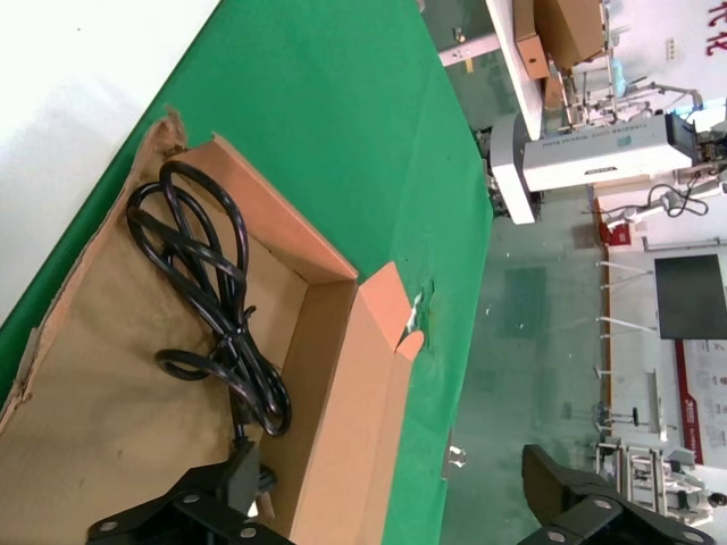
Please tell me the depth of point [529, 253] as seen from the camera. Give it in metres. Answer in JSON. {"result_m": 4.088}
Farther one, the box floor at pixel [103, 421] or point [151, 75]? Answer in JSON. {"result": "point [151, 75]"}
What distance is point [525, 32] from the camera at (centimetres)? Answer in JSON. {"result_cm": 107.0}
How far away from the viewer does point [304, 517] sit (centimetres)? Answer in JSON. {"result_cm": 32.3}
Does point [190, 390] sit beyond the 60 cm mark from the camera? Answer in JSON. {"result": false}
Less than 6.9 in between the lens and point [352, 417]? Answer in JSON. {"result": false}
